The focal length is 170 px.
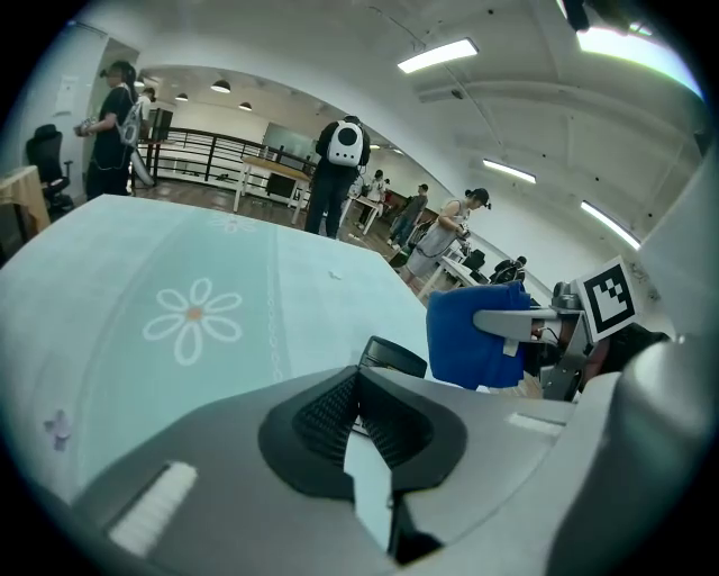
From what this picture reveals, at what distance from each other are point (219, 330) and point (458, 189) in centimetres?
602.4

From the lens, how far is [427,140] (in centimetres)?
315.0

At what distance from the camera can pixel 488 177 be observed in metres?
3.627

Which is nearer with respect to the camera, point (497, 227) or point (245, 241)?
point (245, 241)

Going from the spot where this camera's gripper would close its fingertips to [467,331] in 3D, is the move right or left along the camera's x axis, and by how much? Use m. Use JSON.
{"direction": "right", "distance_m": 0.131}

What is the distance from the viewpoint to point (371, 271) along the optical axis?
1.947ft

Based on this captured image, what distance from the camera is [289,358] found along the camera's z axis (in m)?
0.221

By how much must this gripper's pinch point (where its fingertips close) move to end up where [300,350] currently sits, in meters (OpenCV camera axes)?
(-0.095, 0.046, 0.130)

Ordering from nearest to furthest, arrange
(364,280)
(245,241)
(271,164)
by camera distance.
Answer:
(245,241) < (364,280) < (271,164)

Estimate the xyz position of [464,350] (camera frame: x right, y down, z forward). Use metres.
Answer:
(0.137, 0.085, 0.190)

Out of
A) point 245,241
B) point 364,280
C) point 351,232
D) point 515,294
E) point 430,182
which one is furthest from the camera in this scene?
point 430,182

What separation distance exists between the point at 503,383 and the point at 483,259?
4997 mm

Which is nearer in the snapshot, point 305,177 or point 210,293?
point 210,293

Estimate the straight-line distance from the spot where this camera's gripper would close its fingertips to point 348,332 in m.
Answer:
0.212

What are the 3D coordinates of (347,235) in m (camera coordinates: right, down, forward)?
(-0.209, -0.972, 3.284)

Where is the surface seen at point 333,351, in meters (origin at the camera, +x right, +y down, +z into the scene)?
(-0.041, 0.110, 0.267)

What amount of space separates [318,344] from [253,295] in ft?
0.482

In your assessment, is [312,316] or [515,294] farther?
[312,316]

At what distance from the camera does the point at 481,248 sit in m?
4.053

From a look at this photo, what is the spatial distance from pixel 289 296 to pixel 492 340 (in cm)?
33.6

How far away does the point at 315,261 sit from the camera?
469 millimetres

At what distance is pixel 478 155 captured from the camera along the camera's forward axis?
3183 millimetres

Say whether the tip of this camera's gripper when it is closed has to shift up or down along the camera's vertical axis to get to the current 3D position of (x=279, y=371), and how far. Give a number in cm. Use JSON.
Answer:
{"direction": "down", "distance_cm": 6.2}

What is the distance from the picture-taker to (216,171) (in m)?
2.385

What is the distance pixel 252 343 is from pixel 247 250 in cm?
25.8

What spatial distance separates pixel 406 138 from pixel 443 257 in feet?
10.272

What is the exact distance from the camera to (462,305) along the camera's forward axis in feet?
0.646
